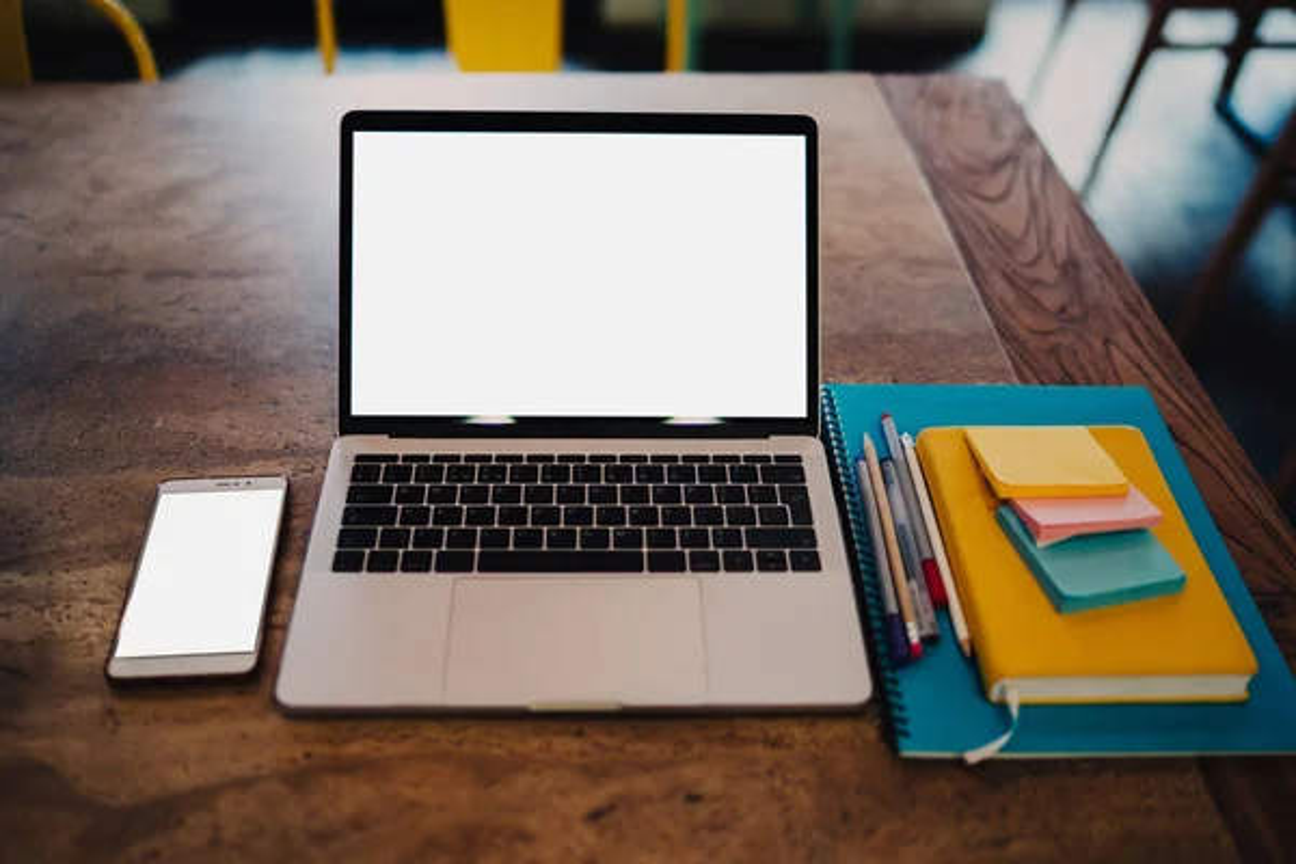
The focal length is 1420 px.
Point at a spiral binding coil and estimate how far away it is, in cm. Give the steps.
Location: (865, 564)
Opposite edges: (826, 387), (903, 737)
Apparent size = sqrt((903 - 826)^2 + (737 - 387)^2) = 358 px
True size ≈ 20.2 cm
Distance from the camera = focal length * true size / apparent size = 1420 * 20.2 / 358 = 80.1 cm
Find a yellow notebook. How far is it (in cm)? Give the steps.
Location: (1087, 638)
Opposite edges: (919, 452), (1243, 698)
Apparent size = sqrt((1243 - 919)^2 + (698 - 452)^2) = 407 px
True size ≈ 21.3 cm
Distance from the camera = focal length * true size / apparent size = 1420 * 21.3 / 407 = 74.3 cm
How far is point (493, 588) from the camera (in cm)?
77.4
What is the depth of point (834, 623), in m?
0.762
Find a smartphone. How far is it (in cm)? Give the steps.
Location: (201, 582)
Opposite edges: (156, 677), (247, 478)
Apparent size = sqrt((247 - 156)^2 + (677 - 478)^2) = 219 px
True size ≈ 12.1 cm
Distance from the camera = focal length * true size / apparent size = 1420 * 12.1 / 219 = 78.5 cm
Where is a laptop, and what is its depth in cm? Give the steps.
Location: (577, 424)
Opposite edges: (569, 709), (590, 113)
Apparent size = sqrt((590 - 569)^2 + (709 - 113)^2) = 596 px
True size ≈ 35.6 cm
Distance from the camera = focal length * true size / apparent size = 1420 * 35.6 / 596 = 84.8 cm
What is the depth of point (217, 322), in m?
0.978
